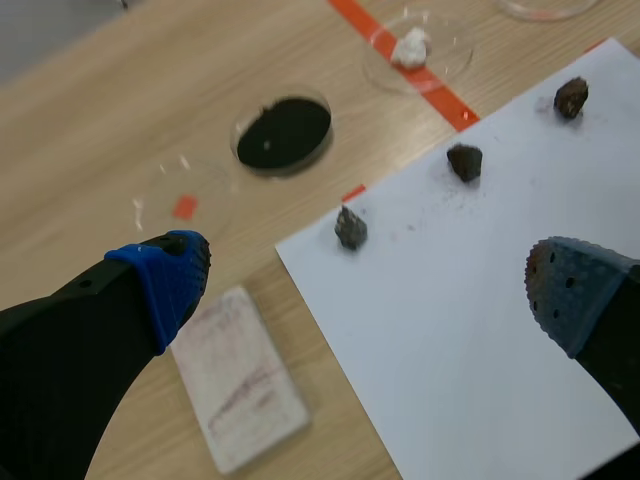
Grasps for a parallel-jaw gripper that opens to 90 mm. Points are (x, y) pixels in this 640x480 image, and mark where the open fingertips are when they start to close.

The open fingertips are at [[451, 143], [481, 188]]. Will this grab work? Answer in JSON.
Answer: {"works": true}

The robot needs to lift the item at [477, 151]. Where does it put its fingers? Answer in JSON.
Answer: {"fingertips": [[430, 163], [497, 170]]}

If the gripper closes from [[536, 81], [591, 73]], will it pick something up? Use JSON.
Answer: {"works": false, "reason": "misses"}

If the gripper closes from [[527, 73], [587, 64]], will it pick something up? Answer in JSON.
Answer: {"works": false, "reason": "misses"}

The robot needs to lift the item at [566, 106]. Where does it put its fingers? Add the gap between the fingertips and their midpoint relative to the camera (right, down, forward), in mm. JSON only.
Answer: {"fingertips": [[536, 108], [599, 101]], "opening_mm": 41, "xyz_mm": [173, -101, 277]}

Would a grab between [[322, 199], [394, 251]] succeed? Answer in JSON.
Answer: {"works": true}

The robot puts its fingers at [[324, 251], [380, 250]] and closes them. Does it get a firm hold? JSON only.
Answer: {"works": false, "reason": "slips"}

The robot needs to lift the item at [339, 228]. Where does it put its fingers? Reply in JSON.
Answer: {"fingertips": [[324, 241], [380, 219]]}

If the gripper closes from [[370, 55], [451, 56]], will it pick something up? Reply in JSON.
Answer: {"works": true}

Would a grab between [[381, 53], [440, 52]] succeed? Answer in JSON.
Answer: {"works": true}

